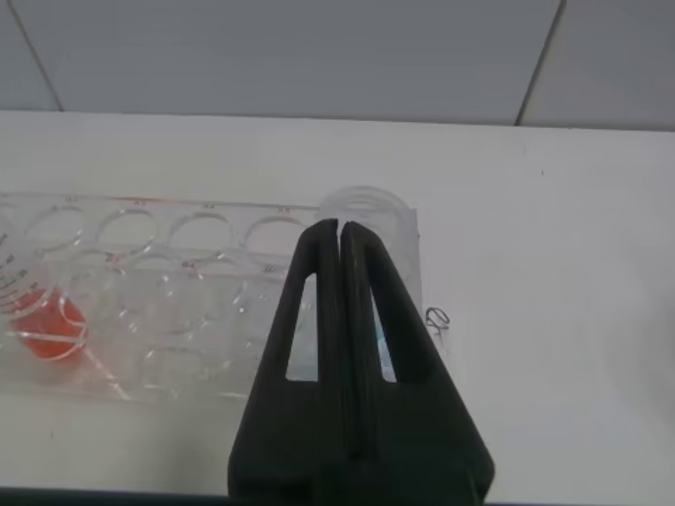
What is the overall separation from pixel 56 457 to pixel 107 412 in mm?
30

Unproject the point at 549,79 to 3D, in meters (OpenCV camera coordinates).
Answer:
(0.158, -0.130, 0.356)

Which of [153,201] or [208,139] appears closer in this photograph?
[153,201]

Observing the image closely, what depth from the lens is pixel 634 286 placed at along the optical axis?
284 mm

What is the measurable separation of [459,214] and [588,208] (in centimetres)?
8.9

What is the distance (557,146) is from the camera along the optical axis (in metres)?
0.369

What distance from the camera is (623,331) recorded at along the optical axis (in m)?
0.264

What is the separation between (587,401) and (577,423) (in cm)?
1.4

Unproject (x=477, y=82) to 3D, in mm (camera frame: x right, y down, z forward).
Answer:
(106, -131, 360)

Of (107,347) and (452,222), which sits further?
(452,222)

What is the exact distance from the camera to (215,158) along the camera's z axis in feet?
1.177

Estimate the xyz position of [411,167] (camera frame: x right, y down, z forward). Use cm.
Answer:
(5.5, -6.4, 35.2)

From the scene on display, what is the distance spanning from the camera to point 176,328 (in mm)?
236

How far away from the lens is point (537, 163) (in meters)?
0.356

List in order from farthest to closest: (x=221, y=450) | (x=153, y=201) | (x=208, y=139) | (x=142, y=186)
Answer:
(x=208, y=139)
(x=142, y=186)
(x=153, y=201)
(x=221, y=450)

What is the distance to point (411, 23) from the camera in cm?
32.8

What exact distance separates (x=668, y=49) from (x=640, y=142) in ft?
0.220

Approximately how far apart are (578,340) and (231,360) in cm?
18.9

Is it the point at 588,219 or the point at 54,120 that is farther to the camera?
the point at 54,120

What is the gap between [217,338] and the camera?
0.240 meters

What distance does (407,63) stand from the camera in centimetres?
35.1

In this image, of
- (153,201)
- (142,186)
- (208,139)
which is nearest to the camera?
(153,201)

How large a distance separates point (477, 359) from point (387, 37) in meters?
0.234
